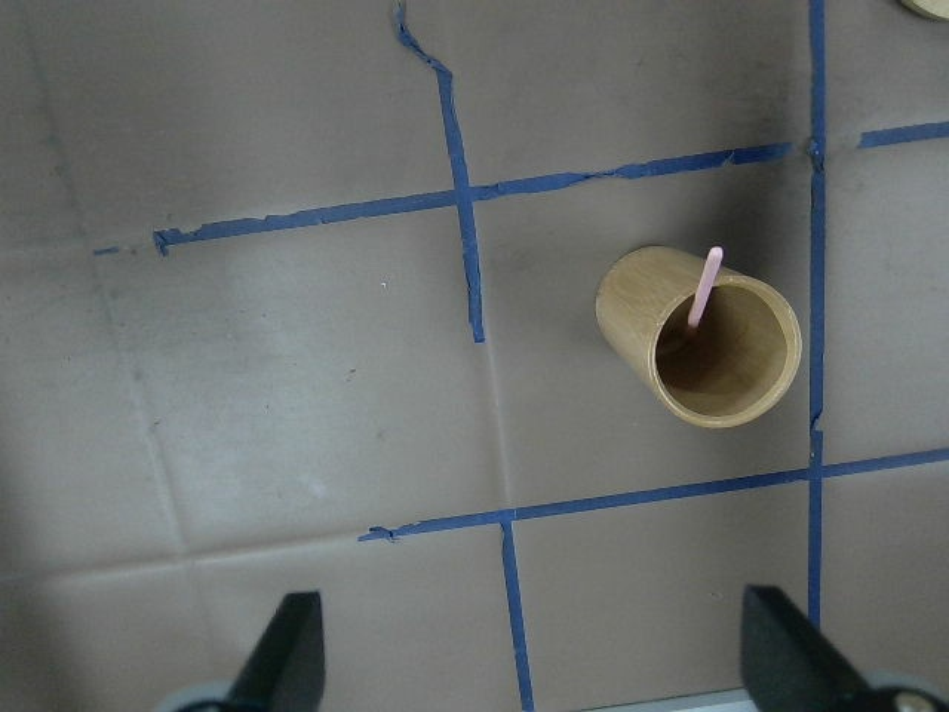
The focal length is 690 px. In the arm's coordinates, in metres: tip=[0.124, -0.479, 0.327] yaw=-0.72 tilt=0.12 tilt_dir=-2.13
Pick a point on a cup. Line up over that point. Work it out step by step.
Cup: pixel (722, 371)
Spot straight below the gripper: (485, 338)
Gap right in the picture ≈ 0.143 m
Gap up in the picture ≈ -0.010 m
Picture right, in the arm's axes = (cos(yaw), sin(yaw)) = (cos(-0.72), sin(-0.72)) = (0.752, -0.659)
Picture up, in the arm's axes = (-sin(yaw), cos(yaw)) = (0.659, 0.752)
Move = gap right × picture right + gap up × picture up = 0.143 × (0.752, -0.659) + (-0.010) × (0.659, 0.752) = (0.101, -0.102) m
New position = tip + move = (0.124, -0.479) + (0.101, -0.102) = (0.225, -0.581) m
Length of the move = √(0.101² + (-0.102)²) = 0.144 m
Lined up to begin with (within 0.02 m)? 0.144 ≥ 0.02, so no
